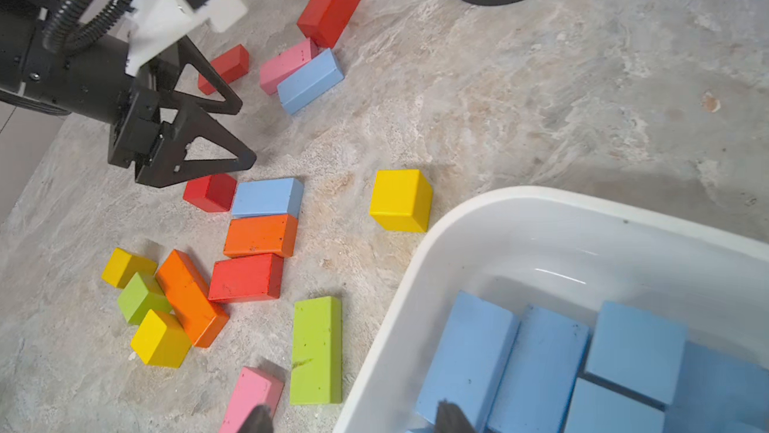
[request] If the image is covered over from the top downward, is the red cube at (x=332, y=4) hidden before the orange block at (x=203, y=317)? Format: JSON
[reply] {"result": "yes"}
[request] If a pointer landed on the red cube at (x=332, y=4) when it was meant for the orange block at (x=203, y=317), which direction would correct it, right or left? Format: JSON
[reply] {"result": "left"}
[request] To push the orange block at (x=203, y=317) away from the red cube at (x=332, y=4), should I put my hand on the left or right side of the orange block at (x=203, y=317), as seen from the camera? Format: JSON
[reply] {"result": "right"}
